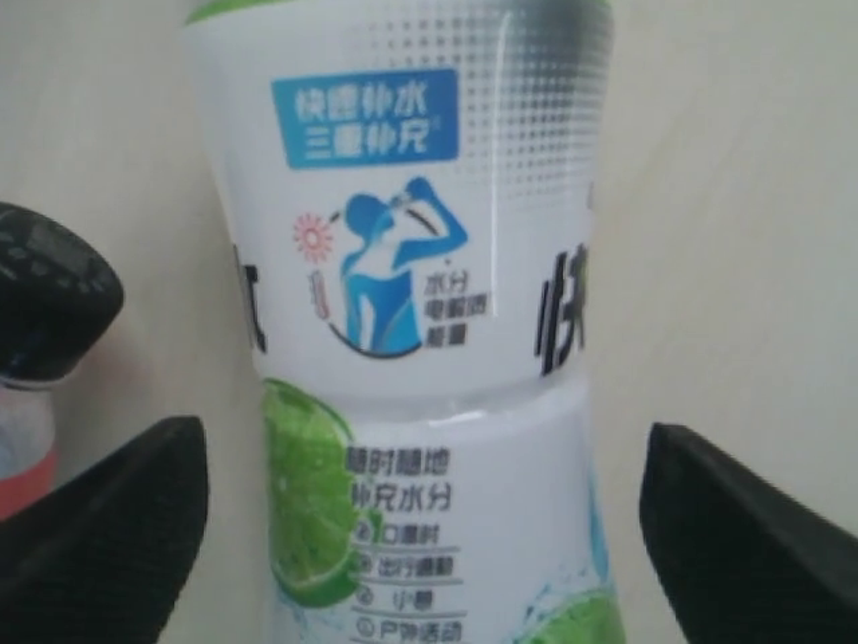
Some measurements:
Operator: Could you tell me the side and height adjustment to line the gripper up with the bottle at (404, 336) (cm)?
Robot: left 0.5cm, up 3.5cm
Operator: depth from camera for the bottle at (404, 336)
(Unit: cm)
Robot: about 9.0cm
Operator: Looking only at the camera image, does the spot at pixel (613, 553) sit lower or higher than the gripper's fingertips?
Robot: lower
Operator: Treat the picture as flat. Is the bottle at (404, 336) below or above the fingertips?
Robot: above
